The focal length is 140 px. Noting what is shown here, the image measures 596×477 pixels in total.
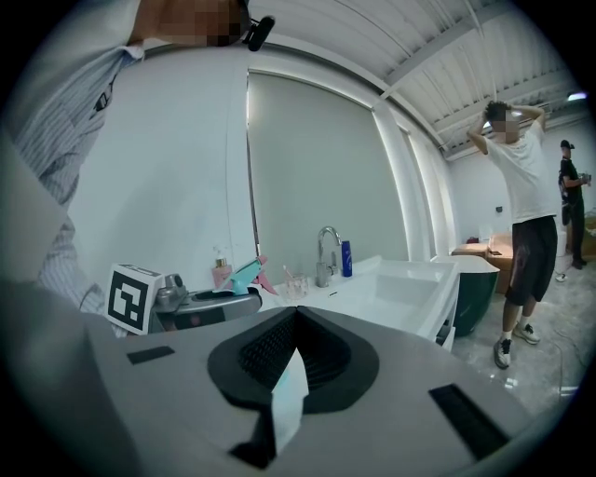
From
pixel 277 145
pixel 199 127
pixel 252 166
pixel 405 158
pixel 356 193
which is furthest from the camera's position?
pixel 405 158

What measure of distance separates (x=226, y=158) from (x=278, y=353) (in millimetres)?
703

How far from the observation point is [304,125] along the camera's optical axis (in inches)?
36.92

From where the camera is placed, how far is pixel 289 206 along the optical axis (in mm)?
813

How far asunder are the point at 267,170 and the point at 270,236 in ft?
1.305

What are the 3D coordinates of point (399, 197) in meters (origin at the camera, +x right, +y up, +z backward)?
(1.183, 0.468, -1.388)

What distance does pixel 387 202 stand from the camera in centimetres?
125.6

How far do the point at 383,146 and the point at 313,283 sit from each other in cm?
181.5

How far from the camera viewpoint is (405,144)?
127.0cm

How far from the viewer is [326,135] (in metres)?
1.013

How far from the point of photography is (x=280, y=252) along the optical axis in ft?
2.501

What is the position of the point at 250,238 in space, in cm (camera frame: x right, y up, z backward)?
(-19.2, -0.6, -55.9)

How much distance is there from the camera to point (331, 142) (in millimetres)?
1028

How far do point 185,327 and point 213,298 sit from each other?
0.057 meters

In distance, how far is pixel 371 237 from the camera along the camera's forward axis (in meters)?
1.089

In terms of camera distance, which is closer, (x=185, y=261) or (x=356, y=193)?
(x=185, y=261)

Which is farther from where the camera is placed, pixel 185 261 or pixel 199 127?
pixel 199 127

